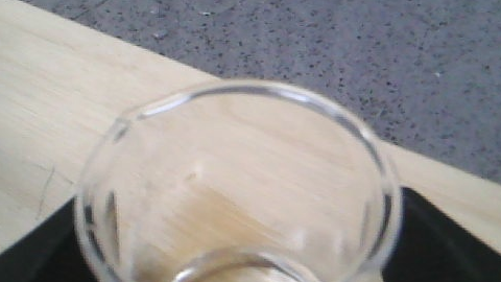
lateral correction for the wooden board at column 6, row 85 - left
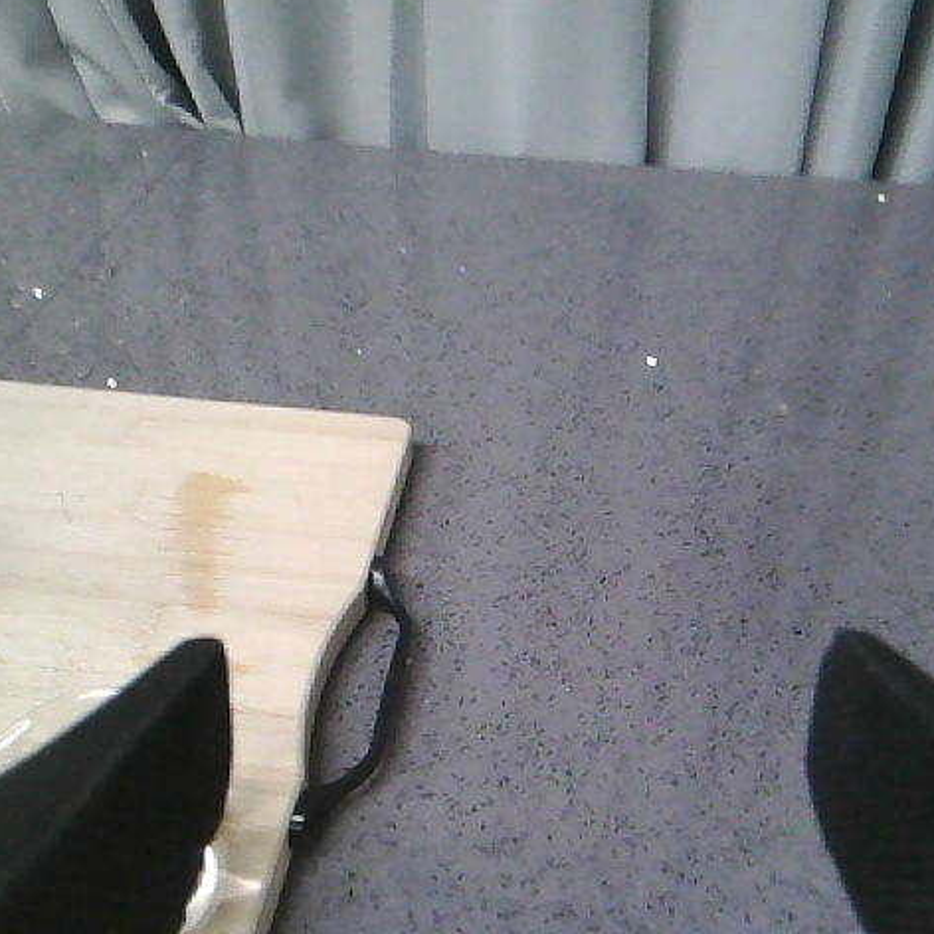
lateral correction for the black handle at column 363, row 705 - left
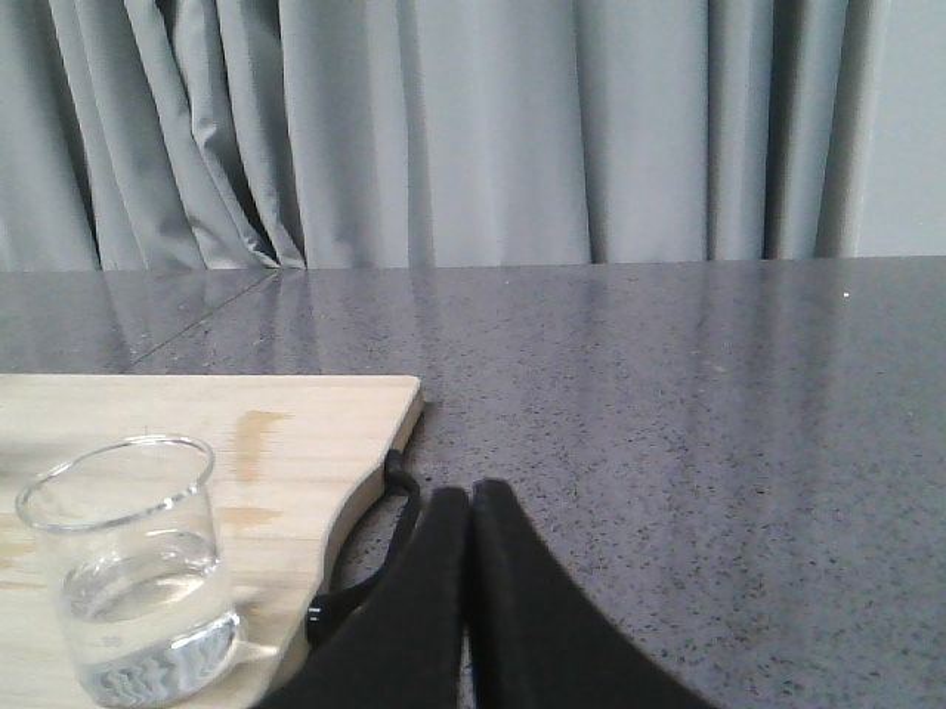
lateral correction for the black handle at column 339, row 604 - left
